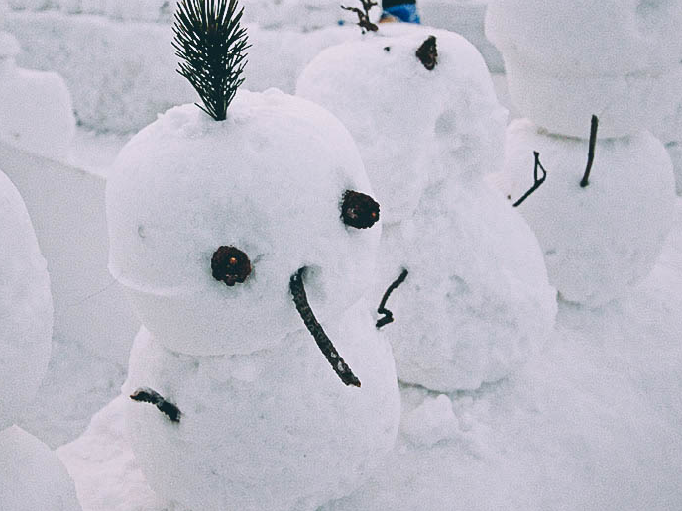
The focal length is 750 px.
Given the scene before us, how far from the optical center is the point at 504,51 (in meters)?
2.03

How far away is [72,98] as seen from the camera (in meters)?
5.44

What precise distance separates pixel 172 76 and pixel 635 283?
3430 millimetres

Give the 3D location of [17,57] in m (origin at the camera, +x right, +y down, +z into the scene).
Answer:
(-2.51, -1.53, 5.57)

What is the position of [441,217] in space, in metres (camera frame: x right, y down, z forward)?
(0.22, -0.08, 1.66)

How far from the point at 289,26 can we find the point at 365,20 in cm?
300

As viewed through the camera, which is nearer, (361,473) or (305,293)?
(305,293)

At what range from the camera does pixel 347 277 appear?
1.17 metres

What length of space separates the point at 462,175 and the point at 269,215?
0.73 metres

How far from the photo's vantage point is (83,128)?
5.41 meters

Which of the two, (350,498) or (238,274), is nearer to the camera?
(238,274)

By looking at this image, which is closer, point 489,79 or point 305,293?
point 305,293

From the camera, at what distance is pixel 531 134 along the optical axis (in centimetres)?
215

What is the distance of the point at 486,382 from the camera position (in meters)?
1.78

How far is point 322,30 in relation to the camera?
4.08 m

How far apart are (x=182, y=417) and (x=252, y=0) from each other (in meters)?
4.12

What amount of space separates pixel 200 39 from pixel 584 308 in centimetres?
148

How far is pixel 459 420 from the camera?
166 cm

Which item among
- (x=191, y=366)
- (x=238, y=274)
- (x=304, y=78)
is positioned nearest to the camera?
(x=238, y=274)

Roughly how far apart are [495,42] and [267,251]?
4.09 ft

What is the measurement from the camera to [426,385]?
175cm

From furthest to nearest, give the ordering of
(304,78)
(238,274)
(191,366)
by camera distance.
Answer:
1. (304,78)
2. (191,366)
3. (238,274)

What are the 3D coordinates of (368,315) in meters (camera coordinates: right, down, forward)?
(0.05, 0.11, 1.45)
